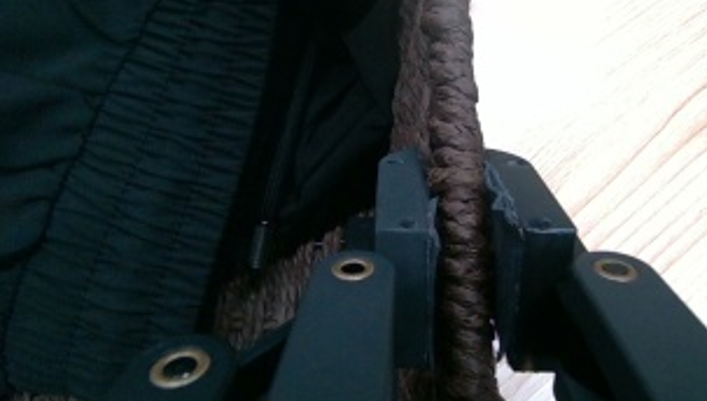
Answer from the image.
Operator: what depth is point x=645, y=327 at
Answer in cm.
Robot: About 6.0cm
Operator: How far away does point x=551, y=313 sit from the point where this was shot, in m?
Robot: About 0.080m
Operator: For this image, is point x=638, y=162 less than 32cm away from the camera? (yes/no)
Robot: Yes
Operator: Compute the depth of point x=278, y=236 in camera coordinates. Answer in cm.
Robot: About 20.2cm
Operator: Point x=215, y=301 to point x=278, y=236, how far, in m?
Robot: About 0.033m
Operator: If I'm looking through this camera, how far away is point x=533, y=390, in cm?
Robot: About 19.7cm
